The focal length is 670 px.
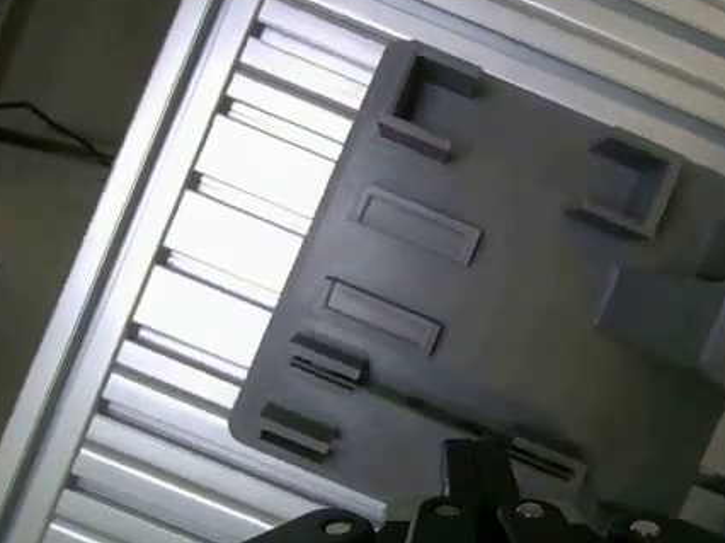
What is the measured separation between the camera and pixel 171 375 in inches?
13.27

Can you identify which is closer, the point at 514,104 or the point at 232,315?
the point at 514,104

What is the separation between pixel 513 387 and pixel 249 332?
0.425 ft

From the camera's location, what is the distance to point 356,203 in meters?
0.31

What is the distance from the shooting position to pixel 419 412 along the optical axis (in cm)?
31.7

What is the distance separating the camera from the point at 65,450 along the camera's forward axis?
13.45 inches

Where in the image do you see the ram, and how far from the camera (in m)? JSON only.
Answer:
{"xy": [433, 412], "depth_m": 0.317}

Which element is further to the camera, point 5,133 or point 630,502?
point 5,133

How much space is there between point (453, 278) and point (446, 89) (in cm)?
9.0

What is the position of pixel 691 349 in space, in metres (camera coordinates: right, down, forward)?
(0.095, 0.023, 0.186)

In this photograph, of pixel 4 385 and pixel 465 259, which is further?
pixel 4 385

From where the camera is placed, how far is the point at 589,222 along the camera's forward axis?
0.30 metres

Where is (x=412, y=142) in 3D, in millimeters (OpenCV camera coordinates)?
(22, -57, 295)

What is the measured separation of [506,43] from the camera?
1.045 feet

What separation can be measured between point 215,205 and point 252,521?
15.5 centimetres

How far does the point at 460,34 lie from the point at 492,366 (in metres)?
0.16

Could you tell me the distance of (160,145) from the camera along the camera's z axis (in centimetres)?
34.0

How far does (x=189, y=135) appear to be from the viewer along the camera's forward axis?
33.2cm
